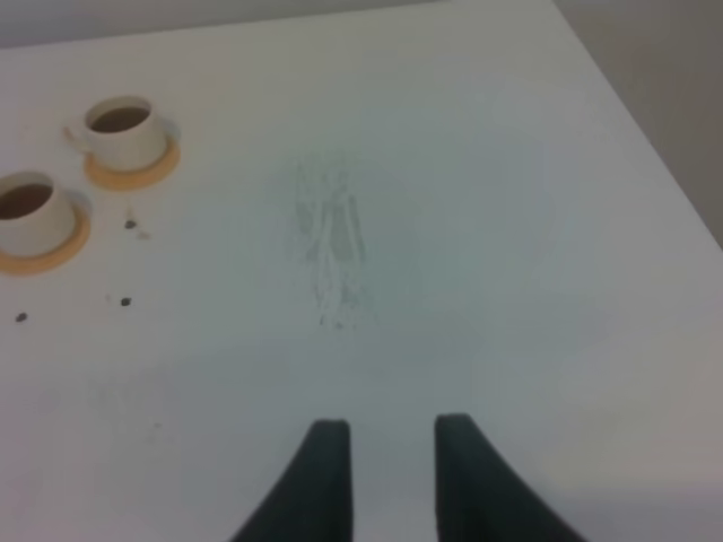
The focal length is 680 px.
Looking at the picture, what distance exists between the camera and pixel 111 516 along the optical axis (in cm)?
10.2

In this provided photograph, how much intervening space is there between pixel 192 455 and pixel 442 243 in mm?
215

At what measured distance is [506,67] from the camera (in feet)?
2.002

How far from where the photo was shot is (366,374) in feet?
1.326

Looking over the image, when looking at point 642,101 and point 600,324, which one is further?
point 642,101

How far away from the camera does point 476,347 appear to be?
0.414m

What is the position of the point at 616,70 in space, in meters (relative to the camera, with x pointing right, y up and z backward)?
(0.273, 0.218, -0.731)

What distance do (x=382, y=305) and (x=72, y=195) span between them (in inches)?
10.14

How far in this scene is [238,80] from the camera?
61.3cm

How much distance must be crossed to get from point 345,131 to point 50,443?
319 mm

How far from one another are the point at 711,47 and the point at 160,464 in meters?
0.579

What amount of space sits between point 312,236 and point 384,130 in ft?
0.431

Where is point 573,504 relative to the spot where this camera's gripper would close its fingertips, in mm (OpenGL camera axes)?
(104, -85, -229)

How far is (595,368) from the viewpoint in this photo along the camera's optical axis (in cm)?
40.1

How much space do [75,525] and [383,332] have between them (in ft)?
1.104

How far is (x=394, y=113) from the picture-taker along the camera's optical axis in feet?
1.879

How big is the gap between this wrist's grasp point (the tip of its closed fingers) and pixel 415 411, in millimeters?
272

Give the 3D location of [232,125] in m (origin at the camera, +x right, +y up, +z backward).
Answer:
(-0.106, 0.125, -0.570)

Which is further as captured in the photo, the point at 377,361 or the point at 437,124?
the point at 437,124

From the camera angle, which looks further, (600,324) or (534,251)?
(534,251)

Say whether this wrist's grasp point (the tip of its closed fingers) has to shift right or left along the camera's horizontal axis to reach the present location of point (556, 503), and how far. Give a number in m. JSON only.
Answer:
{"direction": "right", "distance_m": 0.095}

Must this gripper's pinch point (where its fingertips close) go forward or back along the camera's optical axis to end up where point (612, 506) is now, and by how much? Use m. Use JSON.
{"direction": "forward", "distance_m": 0.228}

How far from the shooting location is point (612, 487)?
35.4 cm

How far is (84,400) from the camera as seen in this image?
0.400 m

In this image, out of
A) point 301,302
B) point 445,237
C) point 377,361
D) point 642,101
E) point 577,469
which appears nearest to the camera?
point 577,469

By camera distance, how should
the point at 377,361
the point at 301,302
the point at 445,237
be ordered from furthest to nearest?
the point at 445,237, the point at 301,302, the point at 377,361

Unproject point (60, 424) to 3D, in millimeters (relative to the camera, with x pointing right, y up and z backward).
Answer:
(-170, -84, -390)
